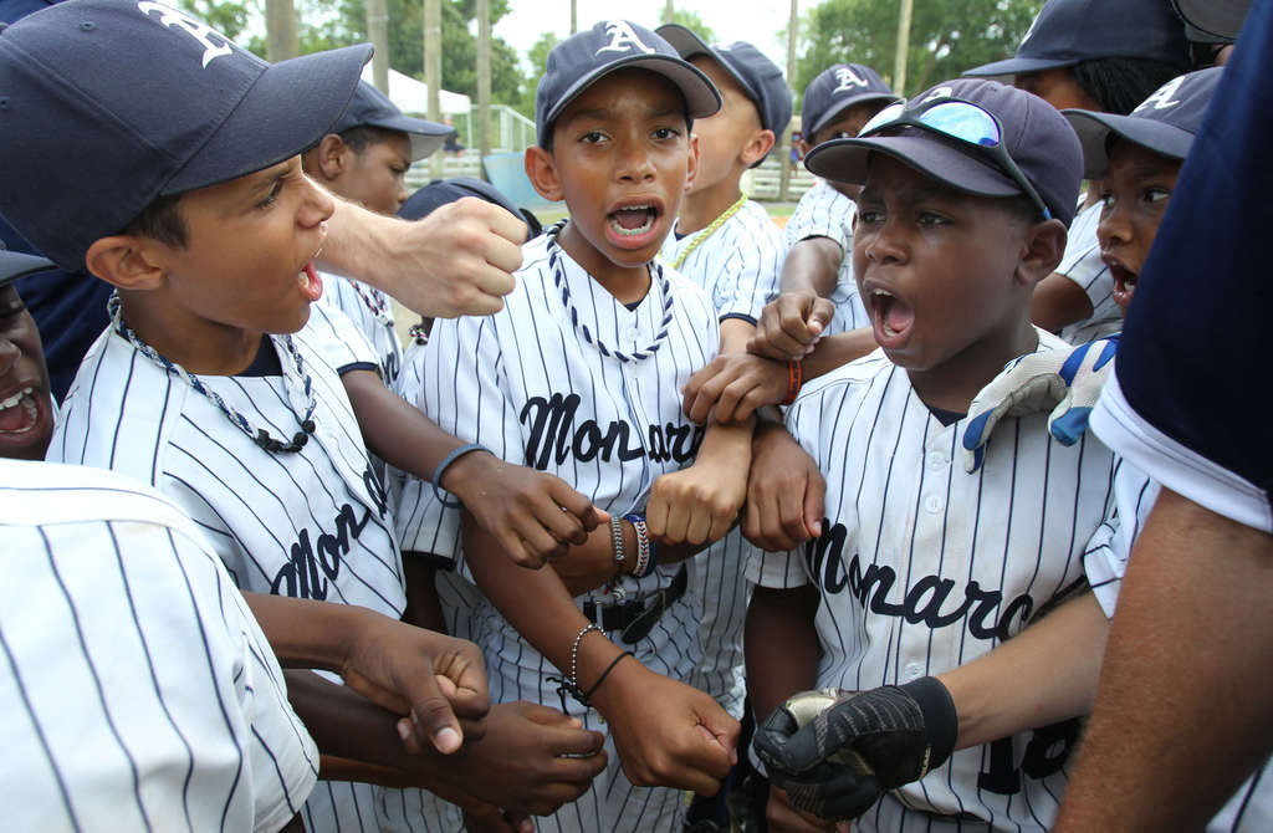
The real-world width of the white batting glove at (x=1042, y=394) is close to 75 mm.
The real-world width of the batting glove at (x=857, y=745) is close to 83 mm.
The maximum extent of the sunglasses lens at (x=962, y=122) is roughly 69 mm.
Checking the batting glove at (x=857, y=745) against the sunglasses lens at (x=962, y=122), the one with less depth is the batting glove.
Of the pair the white batting glove at (x=1042, y=394) and the baseball cap with letter a at (x=614, y=57), the one farther out is the baseball cap with letter a.
